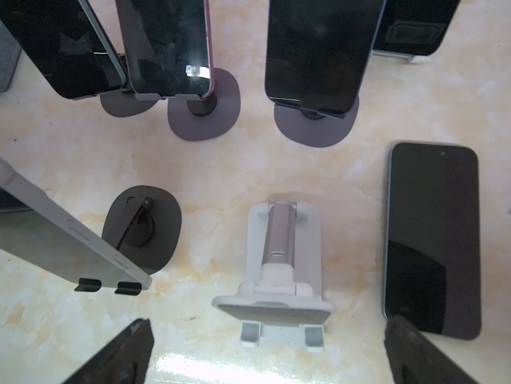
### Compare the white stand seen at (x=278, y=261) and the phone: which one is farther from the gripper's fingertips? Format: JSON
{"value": "phone"}

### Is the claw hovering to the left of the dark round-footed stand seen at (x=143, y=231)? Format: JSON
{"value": false}

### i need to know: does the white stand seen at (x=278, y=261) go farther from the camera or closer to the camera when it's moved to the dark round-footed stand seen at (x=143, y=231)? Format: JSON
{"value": "farther"}

